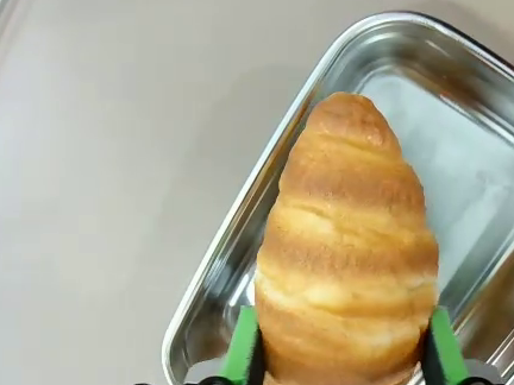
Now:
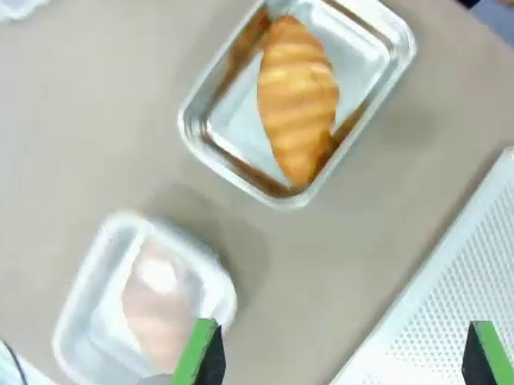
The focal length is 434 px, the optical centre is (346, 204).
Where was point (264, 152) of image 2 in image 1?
hidden
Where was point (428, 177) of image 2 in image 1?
out of view
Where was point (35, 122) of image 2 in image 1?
out of view
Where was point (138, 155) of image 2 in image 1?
[127, 349]
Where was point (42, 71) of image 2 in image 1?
out of view
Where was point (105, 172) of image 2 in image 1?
[88, 364]
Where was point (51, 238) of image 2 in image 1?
out of view
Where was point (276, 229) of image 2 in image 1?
out of view
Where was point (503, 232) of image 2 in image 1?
out of view
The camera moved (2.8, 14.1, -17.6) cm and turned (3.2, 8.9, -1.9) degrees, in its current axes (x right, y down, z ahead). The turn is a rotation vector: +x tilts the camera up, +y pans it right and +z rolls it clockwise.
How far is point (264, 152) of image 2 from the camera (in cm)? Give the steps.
Same point in image 1: hidden, so can't triangulate
Depth ≈ 38.3 cm
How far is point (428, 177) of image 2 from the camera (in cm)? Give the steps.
Same point in image 1: out of view, so can't triangulate
Depth ≈ 40.2 cm
